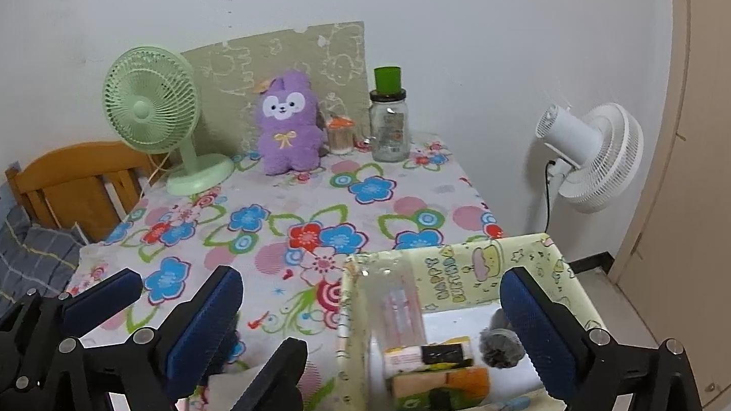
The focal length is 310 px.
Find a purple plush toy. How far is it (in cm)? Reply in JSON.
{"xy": [289, 142], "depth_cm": 60.9}
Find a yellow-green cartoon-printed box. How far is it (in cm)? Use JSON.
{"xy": [453, 275], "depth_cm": 27.6}
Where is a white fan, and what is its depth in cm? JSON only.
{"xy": [597, 147], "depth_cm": 59.4}
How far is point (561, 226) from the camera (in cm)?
101.1
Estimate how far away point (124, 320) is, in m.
0.298
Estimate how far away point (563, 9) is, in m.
0.621
